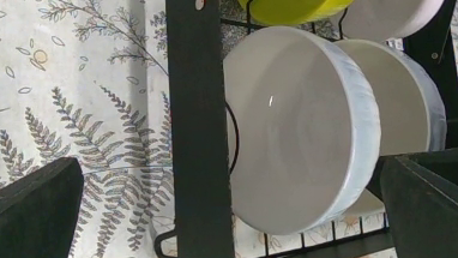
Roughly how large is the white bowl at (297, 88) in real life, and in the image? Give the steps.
True size ≈ 10.6 cm
Edges: (298, 30), (309, 226)
Apparent size = √((309 - 298)² + (226 - 30)²) = 196 px
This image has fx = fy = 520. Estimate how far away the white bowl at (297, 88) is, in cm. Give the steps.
Distance = focal length · true size / apparent size = 520 · 10.6 / 196 = 28.1 cm
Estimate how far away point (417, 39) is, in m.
0.49
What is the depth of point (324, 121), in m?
0.28
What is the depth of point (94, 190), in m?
0.29
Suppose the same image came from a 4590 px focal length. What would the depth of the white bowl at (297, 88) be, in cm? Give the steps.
Distance = focal length · true size / apparent size = 4590 · 10.6 / 196 = 248.2 cm
